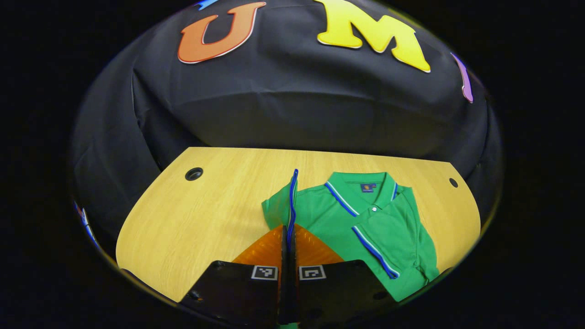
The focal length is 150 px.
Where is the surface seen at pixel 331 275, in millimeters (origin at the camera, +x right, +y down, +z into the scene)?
(21, 64, 54)

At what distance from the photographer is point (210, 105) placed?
32.8 cm

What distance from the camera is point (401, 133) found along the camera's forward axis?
32.4 centimetres

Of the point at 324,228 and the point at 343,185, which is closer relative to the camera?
the point at 324,228

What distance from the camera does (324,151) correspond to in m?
0.41

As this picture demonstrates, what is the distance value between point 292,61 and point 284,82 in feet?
0.21

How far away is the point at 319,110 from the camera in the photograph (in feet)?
1.07

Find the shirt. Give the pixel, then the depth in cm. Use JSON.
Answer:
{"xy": [365, 219], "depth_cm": 21.8}

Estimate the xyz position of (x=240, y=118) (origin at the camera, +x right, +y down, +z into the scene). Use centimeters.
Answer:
(-13.8, -15.1, 35.8)

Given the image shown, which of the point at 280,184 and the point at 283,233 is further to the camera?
the point at 280,184

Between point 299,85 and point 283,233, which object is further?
point 299,85

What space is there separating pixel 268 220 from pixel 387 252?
0.21 metres

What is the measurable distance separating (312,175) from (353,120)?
192 millimetres

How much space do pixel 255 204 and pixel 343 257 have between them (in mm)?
181

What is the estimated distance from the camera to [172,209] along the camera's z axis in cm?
22.3

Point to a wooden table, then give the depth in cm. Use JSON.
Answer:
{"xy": [192, 214], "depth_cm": 22.2}

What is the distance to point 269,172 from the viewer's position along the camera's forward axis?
32.7cm

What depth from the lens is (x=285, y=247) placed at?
0.10m

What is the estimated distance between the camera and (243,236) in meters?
0.20
